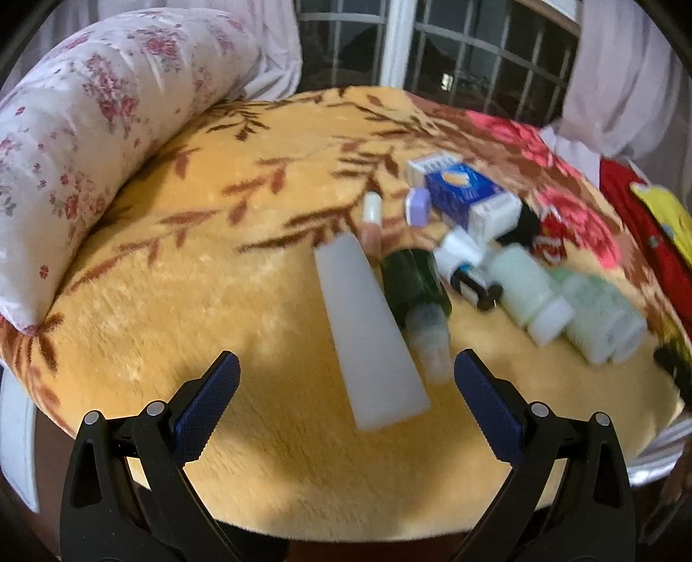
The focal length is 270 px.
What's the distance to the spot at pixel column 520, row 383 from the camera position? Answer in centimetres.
around 12.1 cm

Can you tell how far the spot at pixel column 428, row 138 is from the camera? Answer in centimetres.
around 38.3 cm

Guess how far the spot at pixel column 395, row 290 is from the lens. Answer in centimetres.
around 14.9 cm

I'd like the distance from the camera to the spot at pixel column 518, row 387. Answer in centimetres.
around 11.9 cm

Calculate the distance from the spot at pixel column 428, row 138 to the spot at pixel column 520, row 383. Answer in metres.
around 0.397 m

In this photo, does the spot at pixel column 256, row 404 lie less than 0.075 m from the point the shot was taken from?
no

